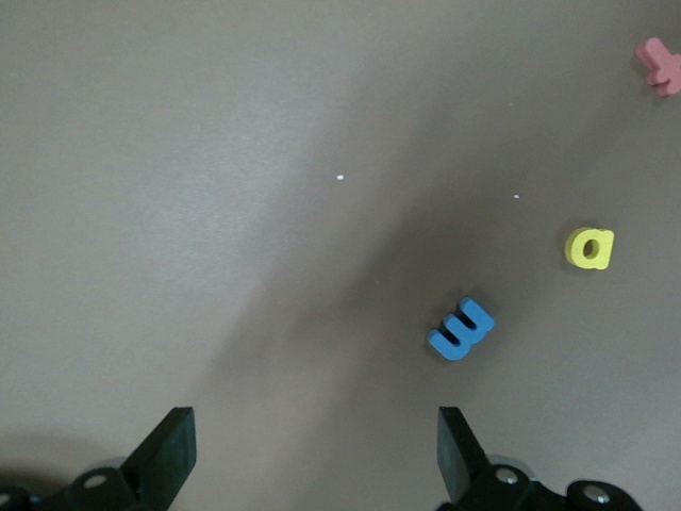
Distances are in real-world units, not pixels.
distance from the spot at pixel <422, 220> to the spot at pixel <324, 198>? Round it. approx 6 centimetres
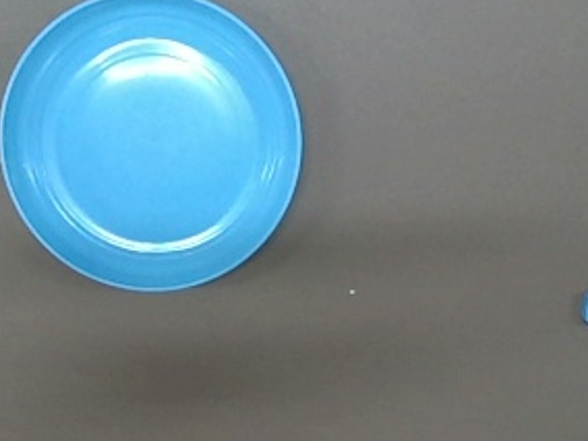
distance from the spot at pixel <65, 278> to the spot at pixel <433, 394>? Round it. approx 28 centimetres
